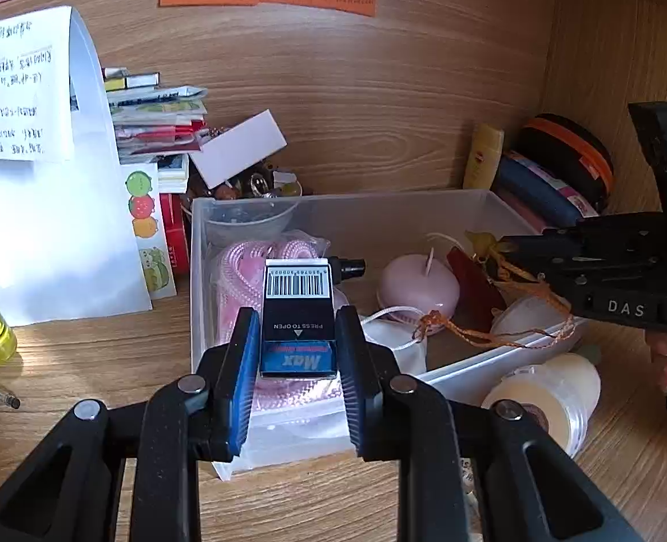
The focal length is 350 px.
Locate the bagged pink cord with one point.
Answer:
(242,260)

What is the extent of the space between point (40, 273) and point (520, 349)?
302 mm

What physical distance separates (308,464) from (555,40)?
1.962ft

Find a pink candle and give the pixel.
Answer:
(420,283)

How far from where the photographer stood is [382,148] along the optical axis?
0.39 metres

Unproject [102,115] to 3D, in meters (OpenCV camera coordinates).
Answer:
(-0.121, -0.079, 0.143)

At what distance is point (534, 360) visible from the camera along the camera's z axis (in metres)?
0.18

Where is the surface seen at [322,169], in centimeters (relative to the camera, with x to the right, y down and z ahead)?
(-1.1, -11.1, 37.5)

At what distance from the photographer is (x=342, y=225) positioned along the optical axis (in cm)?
27.4

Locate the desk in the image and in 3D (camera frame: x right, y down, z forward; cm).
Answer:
[357,134], at (2.8, -14.9, 36.6)

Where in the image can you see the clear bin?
(414, 208)

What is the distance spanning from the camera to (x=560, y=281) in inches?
6.28

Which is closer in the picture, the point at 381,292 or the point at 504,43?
the point at 381,292

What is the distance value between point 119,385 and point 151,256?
96 millimetres

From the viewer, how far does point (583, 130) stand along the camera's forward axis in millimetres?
352

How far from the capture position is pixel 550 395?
0.15 metres

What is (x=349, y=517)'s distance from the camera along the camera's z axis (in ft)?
0.50

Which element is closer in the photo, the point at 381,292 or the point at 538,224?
the point at 381,292

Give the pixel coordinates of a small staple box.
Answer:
[298, 311]

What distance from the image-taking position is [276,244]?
209 millimetres

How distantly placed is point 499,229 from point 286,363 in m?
0.25

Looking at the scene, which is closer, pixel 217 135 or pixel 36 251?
pixel 36 251
